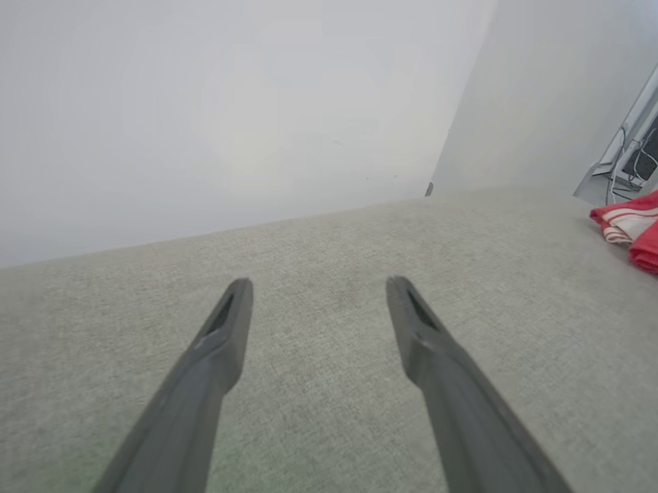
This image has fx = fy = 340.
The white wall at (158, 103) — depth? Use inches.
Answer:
About 12.0 in.
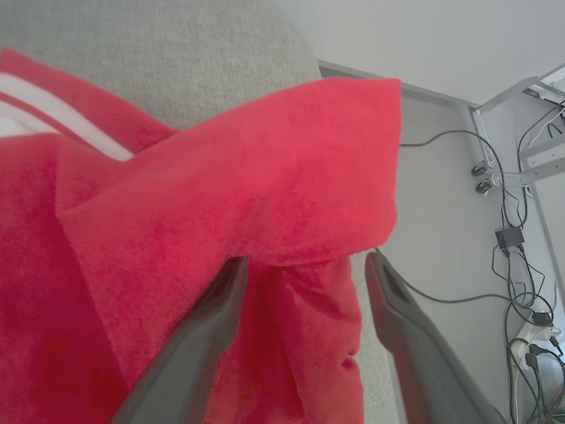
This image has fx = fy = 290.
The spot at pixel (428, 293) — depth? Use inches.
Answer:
About 24.9 in.
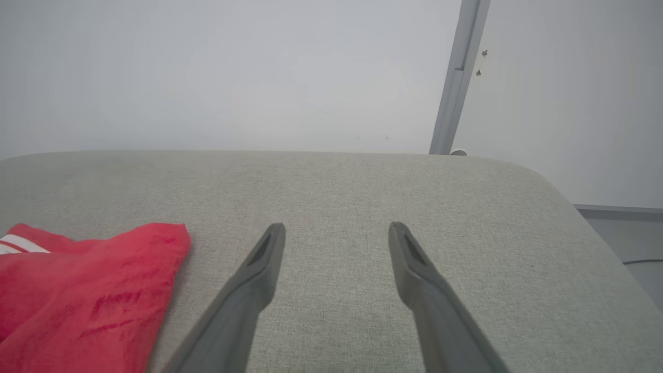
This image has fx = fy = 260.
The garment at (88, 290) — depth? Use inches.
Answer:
About 6.9 in.
